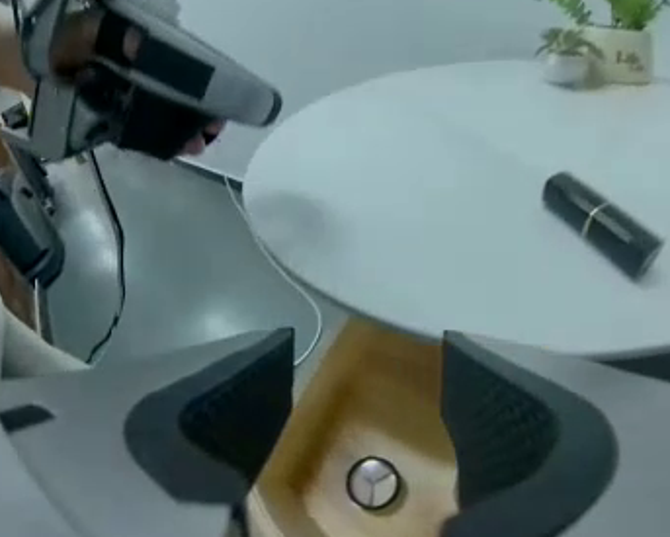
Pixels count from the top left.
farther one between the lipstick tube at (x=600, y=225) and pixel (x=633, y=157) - pixel (x=633, y=157)
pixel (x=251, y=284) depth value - 51 in
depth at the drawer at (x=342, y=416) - 13 in
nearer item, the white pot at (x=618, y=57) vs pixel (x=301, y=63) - the white pot at (x=618, y=57)
